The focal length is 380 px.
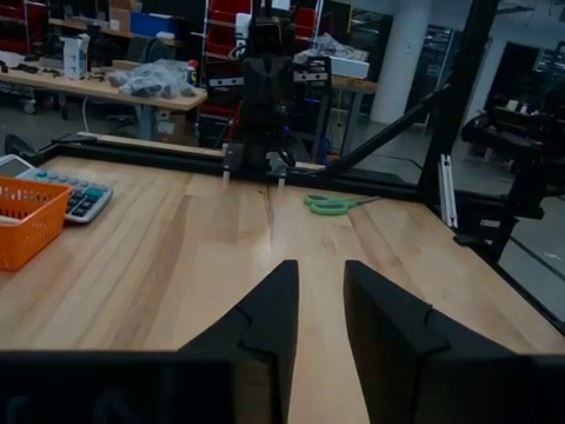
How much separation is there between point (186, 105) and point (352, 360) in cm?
165.5

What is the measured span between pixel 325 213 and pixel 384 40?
4314mm

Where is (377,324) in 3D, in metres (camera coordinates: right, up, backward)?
(0.019, -0.023, -0.076)

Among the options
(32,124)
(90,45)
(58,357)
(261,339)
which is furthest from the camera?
(32,124)

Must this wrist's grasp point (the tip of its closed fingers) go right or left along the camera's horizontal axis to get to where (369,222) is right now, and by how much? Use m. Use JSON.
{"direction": "right", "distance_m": 0.136}

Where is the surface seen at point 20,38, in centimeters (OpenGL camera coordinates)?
(-226.3, 150.1, -334.5)

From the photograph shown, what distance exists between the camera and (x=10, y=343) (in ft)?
0.986

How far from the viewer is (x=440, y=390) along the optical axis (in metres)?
0.052

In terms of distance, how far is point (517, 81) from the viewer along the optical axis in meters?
3.924

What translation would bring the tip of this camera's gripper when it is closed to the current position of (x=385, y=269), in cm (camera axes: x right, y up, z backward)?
(12.6, -5.7, -40.2)

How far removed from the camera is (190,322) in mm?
356

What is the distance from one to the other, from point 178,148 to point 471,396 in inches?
33.22

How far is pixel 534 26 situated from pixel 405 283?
15.579ft

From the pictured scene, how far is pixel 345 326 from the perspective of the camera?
0.382m

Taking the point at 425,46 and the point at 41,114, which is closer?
the point at 41,114

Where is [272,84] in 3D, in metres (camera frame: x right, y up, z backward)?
(-0.013, 0.176, -0.528)

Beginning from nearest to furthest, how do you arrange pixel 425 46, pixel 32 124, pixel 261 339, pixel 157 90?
pixel 261 339
pixel 157 90
pixel 32 124
pixel 425 46

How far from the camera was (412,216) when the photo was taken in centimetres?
71.7

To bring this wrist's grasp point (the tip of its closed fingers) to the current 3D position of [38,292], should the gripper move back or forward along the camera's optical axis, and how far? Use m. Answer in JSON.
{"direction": "forward", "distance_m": 0.251}

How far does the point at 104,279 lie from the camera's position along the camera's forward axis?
15.52 inches

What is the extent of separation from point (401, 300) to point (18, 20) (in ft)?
14.068

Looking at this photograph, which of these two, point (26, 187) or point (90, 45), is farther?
point (90, 45)

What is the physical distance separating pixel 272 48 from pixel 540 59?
463.7cm

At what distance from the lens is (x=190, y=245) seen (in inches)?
19.13

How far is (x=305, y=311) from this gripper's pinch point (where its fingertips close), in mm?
301

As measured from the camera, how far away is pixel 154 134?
7.205 feet
